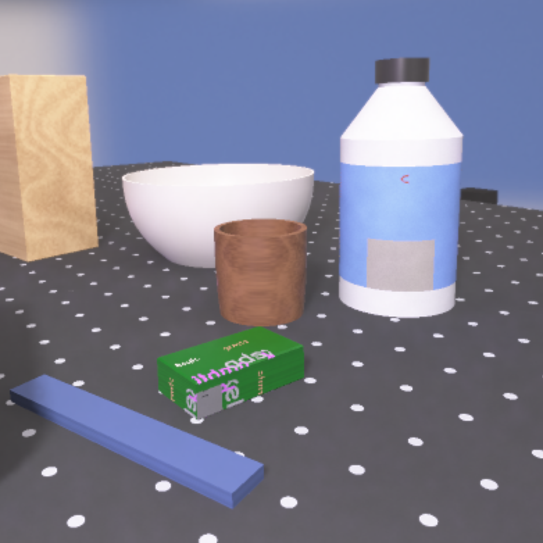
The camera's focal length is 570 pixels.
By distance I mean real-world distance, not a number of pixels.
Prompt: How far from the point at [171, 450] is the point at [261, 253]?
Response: Roughly 13.3 centimeters.

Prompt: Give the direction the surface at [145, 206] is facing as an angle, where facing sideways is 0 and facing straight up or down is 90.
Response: Roughly 9°.

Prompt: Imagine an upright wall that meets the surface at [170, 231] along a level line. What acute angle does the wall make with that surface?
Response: Roughly 24°.

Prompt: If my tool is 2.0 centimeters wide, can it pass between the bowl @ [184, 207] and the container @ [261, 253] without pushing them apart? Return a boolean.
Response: True

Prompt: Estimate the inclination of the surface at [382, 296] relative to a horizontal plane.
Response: Roughly 90°.

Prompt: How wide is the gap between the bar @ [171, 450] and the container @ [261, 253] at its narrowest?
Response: Roughly 10.6 centimeters.

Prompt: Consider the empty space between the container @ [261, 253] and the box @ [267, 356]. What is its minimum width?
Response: Roughly 3.8 centimeters.

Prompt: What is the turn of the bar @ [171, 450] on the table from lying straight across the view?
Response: Roughly 32°.

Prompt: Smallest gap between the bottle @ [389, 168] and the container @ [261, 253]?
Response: Roughly 2.5 centimeters.

